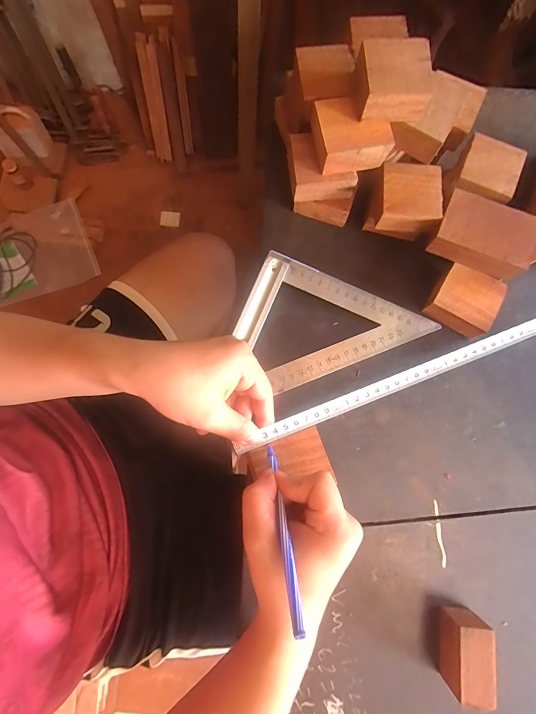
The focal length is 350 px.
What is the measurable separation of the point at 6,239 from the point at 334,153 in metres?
1.392

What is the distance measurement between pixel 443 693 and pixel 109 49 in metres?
1.721

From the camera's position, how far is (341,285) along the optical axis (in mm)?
361

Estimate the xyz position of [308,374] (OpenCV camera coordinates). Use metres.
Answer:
(0.041, 0.018, 0.351)

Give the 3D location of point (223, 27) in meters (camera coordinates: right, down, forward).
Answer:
(-0.128, -0.955, 1.017)

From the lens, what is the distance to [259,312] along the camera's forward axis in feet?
1.151

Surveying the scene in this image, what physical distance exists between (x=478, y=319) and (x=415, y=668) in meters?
0.322

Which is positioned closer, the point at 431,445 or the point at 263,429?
the point at 263,429

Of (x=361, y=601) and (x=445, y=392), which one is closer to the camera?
(x=361, y=601)

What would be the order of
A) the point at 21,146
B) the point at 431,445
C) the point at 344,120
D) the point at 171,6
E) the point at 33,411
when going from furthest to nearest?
the point at 21,146
the point at 171,6
the point at 33,411
the point at 431,445
the point at 344,120

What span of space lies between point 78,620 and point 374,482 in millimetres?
314

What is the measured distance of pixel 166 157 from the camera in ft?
4.395

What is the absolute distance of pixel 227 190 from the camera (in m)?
1.270

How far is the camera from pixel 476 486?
338mm

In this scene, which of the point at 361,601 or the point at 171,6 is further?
the point at 171,6

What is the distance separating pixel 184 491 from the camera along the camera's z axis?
18.70 inches

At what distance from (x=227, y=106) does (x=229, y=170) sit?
0.677 ft

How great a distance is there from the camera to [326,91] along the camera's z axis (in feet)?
1.034

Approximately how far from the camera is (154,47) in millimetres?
1057

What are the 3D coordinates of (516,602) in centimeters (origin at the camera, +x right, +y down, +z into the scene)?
(22.7, 22.4, 32.1)

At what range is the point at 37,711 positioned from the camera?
9.85 inches

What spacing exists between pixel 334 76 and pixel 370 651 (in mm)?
516

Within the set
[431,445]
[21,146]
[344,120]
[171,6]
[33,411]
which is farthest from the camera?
[21,146]
